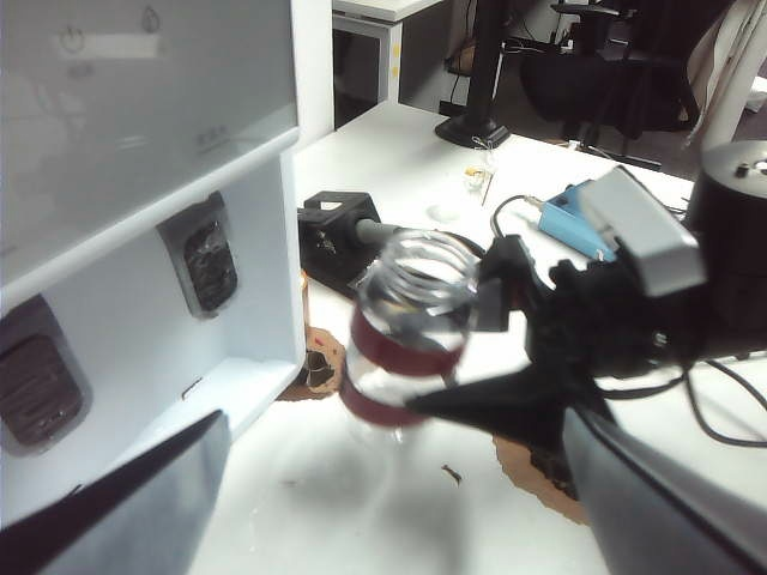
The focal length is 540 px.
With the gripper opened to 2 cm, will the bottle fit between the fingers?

no

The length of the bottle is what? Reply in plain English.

The estimate for the length of the bottle is 10.4 cm.

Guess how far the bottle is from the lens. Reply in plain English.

From where the picture was taken, the bottle is about 24.7 cm away.

